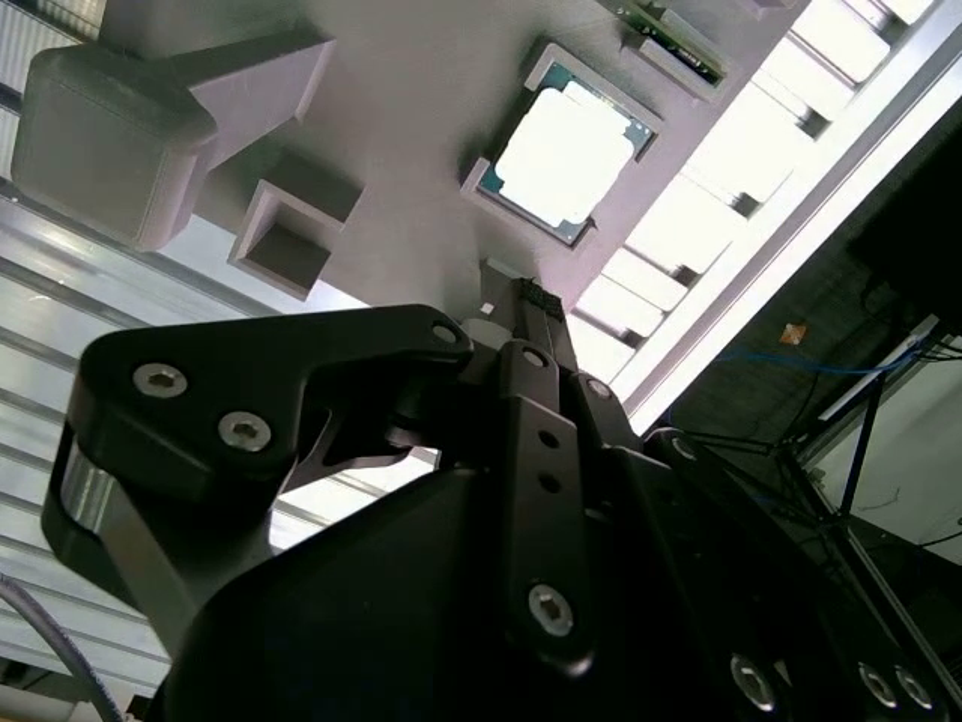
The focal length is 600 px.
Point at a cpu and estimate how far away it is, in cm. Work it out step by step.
Location: (564, 148)
Opposite edges: (524, 214), (604, 97)
Size in pixels = √((604 − 524)² + (214 − 97)²) = 142 px
Physical size ≈ 5.3 cm
Distance = focal length × physical size ÷ size in pixels = 600 × 5.3 ÷ 142 = 22.4 cm
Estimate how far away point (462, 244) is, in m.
0.265
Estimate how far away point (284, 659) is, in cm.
5.4
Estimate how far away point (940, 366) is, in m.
1.128
